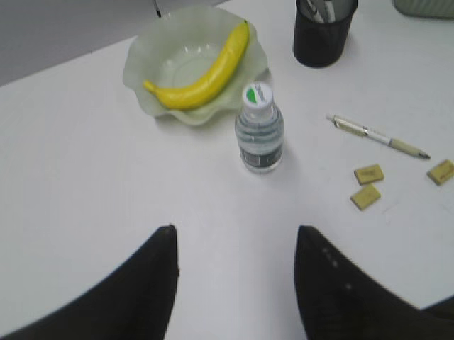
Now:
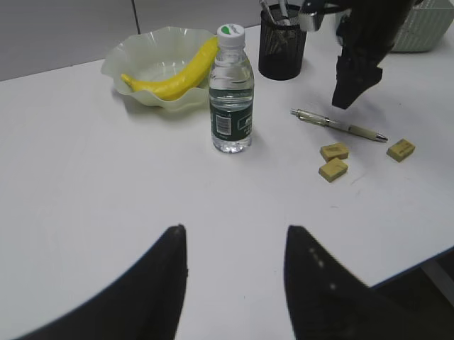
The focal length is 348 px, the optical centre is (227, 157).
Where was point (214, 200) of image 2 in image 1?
[245, 233]
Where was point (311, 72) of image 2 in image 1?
[354, 55]
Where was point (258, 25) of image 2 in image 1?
out of view
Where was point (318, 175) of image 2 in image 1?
[349, 202]
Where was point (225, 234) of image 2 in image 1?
[256, 272]
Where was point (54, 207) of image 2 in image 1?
[104, 238]
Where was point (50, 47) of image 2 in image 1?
[67, 39]
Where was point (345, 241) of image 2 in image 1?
hidden
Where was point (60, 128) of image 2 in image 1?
[95, 143]
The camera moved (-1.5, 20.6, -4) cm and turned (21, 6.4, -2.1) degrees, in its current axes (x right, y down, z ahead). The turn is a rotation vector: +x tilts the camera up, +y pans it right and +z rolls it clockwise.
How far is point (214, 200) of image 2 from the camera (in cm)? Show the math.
In image 1: (245, 233)
Lens distortion: small
Corrected for the turn = (245, 233) rotated by (-21, -6.4, 2.1) degrees = (199, 386)
Shift in y = 386 - 200 = 186 px
Pixels from centre = 386 - 157 = 229 px
Depth = (focal length * move down - pixels from centre * move ahead) / shift = (348 * 20.6 - 229 * (-4)) / 186 = (7168.8 - (-916)) / 186 = 8084.8 / 186 = 43.5 cm
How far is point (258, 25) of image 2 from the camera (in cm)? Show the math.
In image 1: out of view, so can't triangulate
Depth: about 76.8 cm
